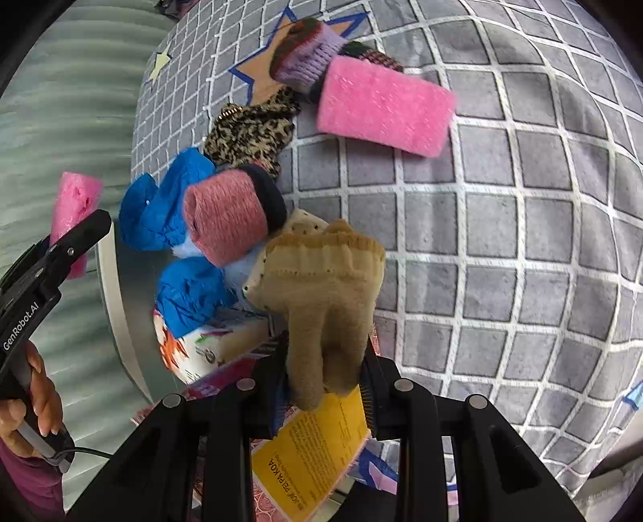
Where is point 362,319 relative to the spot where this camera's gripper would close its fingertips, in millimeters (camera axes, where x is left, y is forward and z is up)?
(-12, -43, 20)

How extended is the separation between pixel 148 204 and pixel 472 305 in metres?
0.26

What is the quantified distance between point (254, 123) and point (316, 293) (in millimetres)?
159

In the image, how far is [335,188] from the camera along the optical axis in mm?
165

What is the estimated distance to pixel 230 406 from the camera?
0.209 ft

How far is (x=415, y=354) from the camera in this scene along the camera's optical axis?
16.0 cm

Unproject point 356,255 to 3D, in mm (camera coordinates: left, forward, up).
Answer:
(-12, 94, 7)

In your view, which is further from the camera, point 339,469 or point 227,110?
point 227,110

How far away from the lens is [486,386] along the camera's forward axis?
13.5 centimetres

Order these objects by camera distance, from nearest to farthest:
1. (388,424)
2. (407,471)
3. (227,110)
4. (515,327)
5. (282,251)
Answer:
(407,471), (388,424), (282,251), (515,327), (227,110)

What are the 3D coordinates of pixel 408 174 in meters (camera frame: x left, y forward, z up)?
(-0.052, 0.137, 0.062)

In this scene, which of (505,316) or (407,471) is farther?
(505,316)

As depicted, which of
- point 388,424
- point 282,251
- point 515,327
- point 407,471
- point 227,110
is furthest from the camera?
point 227,110

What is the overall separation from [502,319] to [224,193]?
7.16 inches

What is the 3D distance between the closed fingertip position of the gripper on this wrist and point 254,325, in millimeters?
102

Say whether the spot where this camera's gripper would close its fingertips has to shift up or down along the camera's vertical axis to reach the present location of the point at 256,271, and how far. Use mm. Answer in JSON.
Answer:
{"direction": "up", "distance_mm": 38}

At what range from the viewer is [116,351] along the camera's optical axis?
349 millimetres

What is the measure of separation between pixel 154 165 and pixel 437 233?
16.11 inches

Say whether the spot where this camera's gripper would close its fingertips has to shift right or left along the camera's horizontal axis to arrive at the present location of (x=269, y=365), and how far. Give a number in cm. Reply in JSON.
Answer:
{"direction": "left", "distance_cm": 2.2}

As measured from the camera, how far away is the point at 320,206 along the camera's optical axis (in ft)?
0.57

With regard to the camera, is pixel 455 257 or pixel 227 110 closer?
pixel 455 257

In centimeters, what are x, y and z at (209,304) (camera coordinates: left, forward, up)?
(9.2, 18.3, -2.4)

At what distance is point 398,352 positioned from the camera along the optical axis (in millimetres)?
166

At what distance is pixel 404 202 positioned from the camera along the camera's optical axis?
0.14 metres

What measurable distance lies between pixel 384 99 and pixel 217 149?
14.6 centimetres

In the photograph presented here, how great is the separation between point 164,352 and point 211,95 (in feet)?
1.02

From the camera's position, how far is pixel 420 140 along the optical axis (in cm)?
11.0
